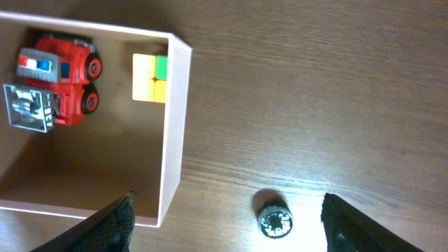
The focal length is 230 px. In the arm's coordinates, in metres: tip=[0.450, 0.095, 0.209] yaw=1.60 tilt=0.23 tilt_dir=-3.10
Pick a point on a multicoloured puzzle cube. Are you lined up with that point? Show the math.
Multicoloured puzzle cube: pixel (150, 68)
Going straight down, the gripper lands at: (223, 118)
Gap right in the image ≈ -0.079 m
Gap up in the image ≈ 0.064 m
Image right, in the arm's axes = (cos(yaw), sin(yaw)) = (cos(1.60), sin(1.60)) = (-0.029, 1.000)
Image up, in the arm's axes = (-sin(yaw), cos(yaw)) = (-1.000, -0.029)
Move = gap right · image right + gap up · image up = -0.079 · (-0.029, 1.000) + 0.064 · (-1.000, -0.029) = (-0.062, -0.081) m
New position = tip + move = (0.450, 0.095) + (-0.062, -0.081) = (0.388, 0.014) m
Distance to move = √((-0.062)² + (-0.081)²) = 0.102 m
Lined up (within 0.02 m)? 0.102 ≥ 0.02, so no
